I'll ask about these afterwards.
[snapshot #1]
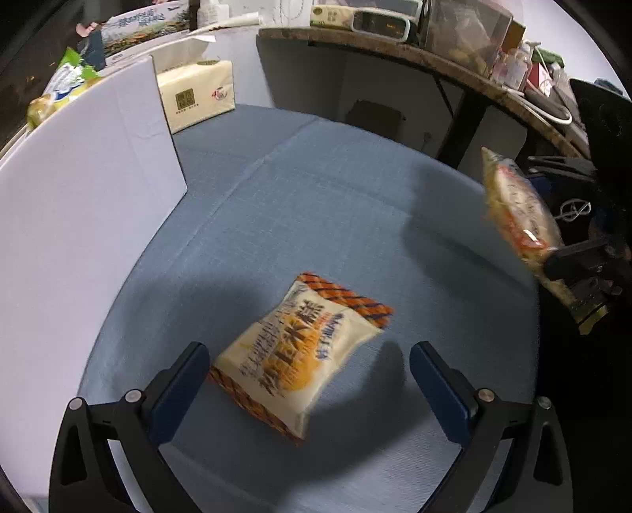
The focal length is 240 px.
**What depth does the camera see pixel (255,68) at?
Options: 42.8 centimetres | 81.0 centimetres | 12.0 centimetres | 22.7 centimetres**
42.8 centimetres

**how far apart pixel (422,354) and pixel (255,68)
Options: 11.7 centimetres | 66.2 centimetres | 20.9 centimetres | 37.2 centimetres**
66.2 centimetres

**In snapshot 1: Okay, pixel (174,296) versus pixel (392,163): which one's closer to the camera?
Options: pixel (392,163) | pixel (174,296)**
pixel (174,296)

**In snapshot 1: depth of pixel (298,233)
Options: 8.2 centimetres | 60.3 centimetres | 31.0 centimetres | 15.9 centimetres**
15.9 centimetres

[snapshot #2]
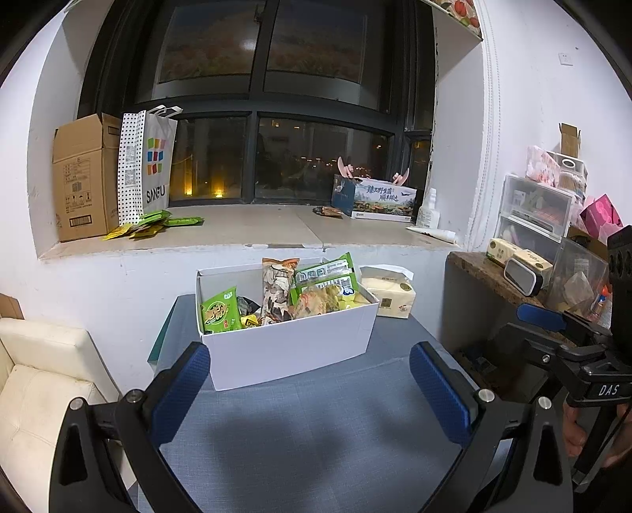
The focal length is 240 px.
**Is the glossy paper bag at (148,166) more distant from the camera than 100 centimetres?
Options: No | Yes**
No

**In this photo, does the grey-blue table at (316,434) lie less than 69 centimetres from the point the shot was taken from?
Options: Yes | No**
Yes

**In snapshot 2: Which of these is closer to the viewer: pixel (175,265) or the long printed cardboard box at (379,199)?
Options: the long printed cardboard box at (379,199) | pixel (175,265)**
pixel (175,265)

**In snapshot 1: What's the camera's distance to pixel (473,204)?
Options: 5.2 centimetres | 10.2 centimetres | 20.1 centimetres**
20.1 centimetres

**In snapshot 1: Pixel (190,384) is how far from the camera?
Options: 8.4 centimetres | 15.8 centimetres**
8.4 centimetres

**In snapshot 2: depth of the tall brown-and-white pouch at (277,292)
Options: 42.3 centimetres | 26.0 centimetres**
42.3 centimetres

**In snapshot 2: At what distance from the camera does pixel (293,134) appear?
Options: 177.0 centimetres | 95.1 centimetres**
95.1 centimetres

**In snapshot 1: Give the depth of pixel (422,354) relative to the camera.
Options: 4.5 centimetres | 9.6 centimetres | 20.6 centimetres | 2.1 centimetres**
9.6 centimetres

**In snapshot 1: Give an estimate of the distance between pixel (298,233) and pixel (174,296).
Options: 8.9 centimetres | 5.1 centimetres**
8.9 centimetres

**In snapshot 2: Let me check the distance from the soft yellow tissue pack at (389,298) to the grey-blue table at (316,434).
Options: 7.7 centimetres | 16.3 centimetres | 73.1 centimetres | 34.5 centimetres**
34.5 centimetres

